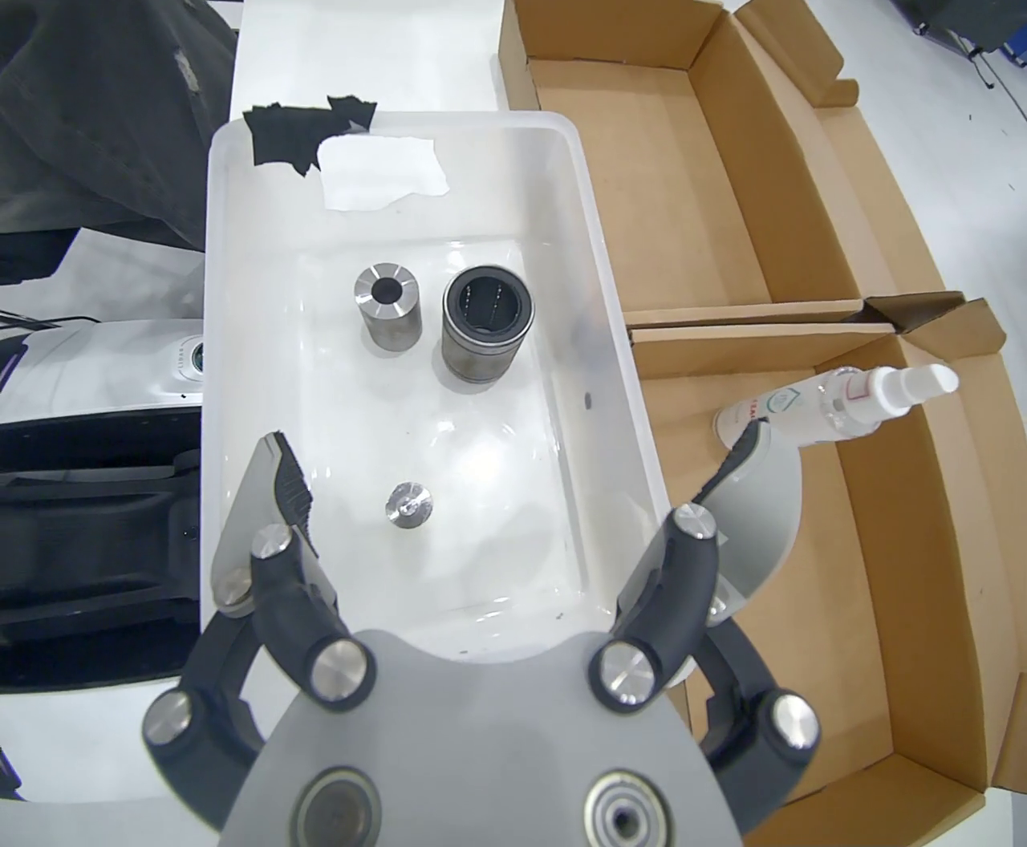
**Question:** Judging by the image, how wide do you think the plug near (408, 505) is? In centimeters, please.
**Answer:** 2.4 cm.

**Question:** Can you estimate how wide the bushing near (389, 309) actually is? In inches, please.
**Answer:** 1.4 in.

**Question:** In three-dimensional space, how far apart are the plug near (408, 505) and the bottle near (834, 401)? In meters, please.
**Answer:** 0.236 m.

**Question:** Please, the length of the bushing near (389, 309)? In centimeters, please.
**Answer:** 5.9 cm.

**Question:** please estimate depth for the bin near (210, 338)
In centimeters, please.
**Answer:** 16.4 cm.

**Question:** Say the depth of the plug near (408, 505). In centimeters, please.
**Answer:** 20.1 cm.

